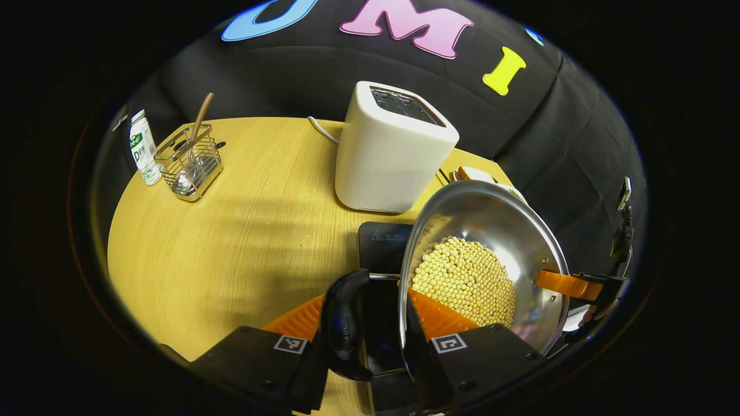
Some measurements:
* **Euclidean the surface at column 316, row 309–the surface at column 425, row 159 (inches):** 8.1
* **white toaster (x, y):** column 393, row 151
* **camera depth of the surface at column 522, row 269 (inches):** 8.2
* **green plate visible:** 0
* **pixel of the steel pot:** column 509, row 225
